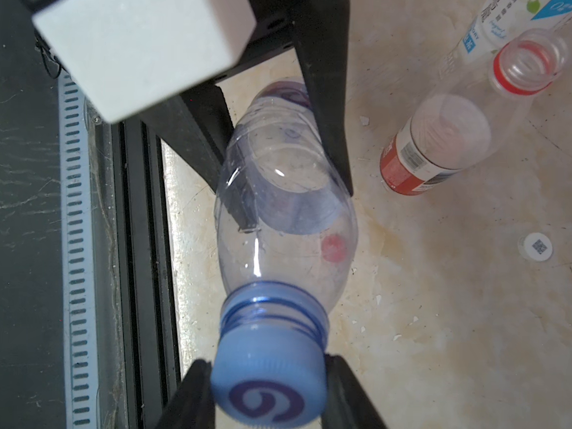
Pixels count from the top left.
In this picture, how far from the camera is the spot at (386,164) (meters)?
0.343 meters.
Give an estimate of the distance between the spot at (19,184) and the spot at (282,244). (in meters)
0.451 meters.
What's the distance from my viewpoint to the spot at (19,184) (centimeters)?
40.1 centimeters.
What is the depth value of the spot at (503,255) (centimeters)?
39.2 centimeters.
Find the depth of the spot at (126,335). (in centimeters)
38.1 centimeters.
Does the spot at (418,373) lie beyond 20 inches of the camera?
No.
